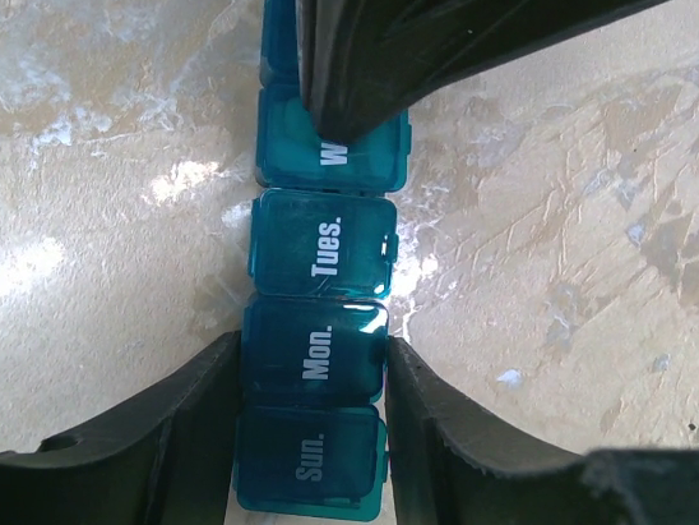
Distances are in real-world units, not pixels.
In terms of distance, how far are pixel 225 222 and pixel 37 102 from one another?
59 mm

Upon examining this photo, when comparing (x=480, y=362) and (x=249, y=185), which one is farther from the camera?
(x=480, y=362)

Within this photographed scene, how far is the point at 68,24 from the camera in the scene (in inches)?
5.32

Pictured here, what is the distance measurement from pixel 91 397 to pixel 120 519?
0.296ft

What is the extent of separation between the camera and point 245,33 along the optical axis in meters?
0.149

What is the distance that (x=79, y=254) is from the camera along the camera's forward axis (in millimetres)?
138

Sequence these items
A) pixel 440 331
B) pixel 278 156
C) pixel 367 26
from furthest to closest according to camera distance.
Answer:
pixel 440 331
pixel 278 156
pixel 367 26

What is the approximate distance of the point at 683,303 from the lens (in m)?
0.201

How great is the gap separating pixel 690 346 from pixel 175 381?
20.3cm

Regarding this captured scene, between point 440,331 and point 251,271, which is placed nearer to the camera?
point 251,271

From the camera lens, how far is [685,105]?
7.79 inches

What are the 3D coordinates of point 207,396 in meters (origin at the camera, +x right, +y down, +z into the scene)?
(-0.030, 0.028, 0.102)

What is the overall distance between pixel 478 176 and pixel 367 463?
10.1 centimetres

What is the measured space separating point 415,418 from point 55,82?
12.9 centimetres

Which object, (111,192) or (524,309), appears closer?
(111,192)

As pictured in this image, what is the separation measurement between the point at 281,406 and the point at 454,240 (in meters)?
0.081

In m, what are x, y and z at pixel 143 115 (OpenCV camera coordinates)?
(-0.059, -0.042, 0.141)

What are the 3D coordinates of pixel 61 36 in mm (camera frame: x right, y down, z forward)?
(-79, -62, 135)

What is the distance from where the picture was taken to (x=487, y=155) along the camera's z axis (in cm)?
17.3

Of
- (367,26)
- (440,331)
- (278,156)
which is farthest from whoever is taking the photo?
(440,331)

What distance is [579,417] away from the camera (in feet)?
0.618

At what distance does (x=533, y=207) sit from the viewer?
180mm

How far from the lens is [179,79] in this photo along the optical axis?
144 mm
